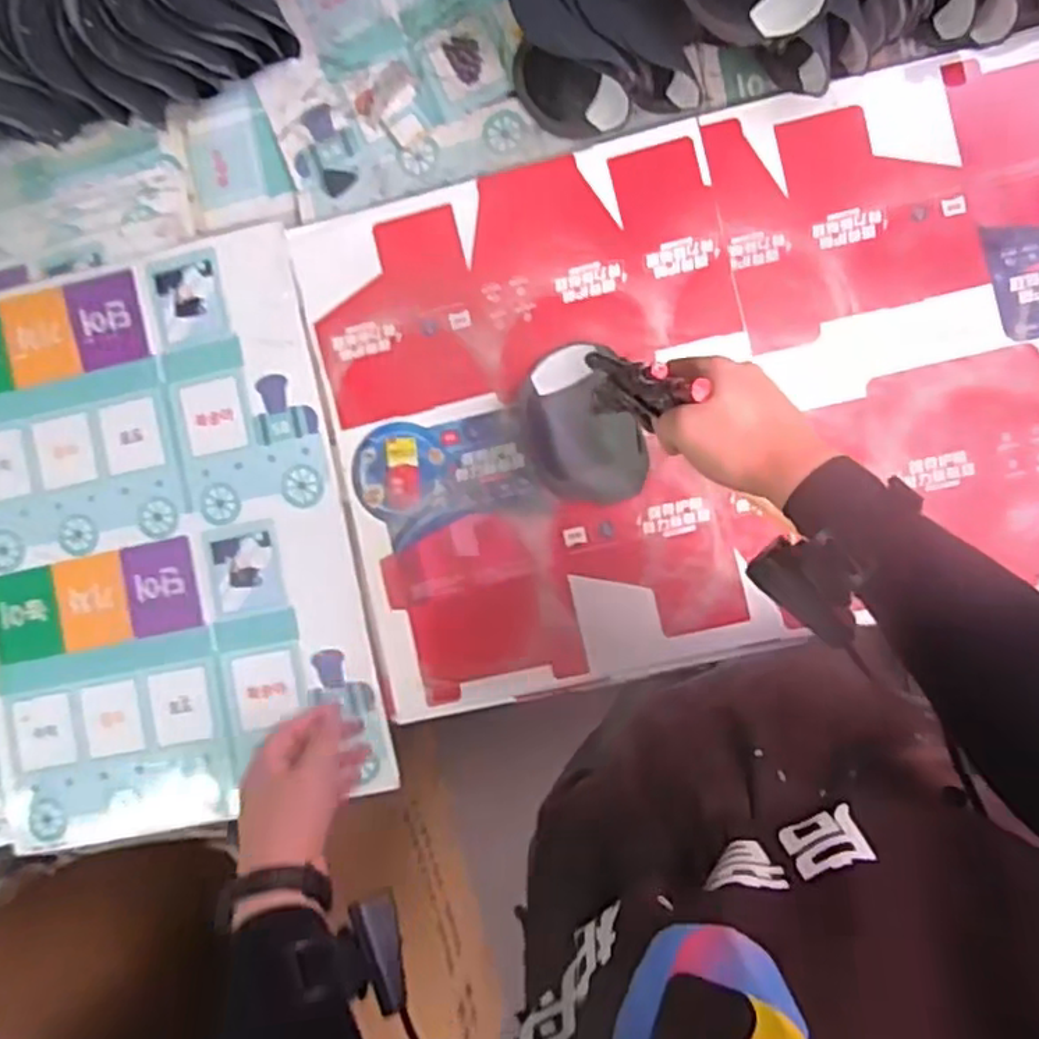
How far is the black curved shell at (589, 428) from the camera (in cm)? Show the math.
Edges: (539, 362), (623, 502)
Real size ≈ 14.2 cm
Apparent size = √((623 - 539)² + (502 - 362)²) = 163 px
Focal length ≈ 820 px
Depth = focal length · real size / apparent size = 820 · 14.2 / 163 = 71.4 cm
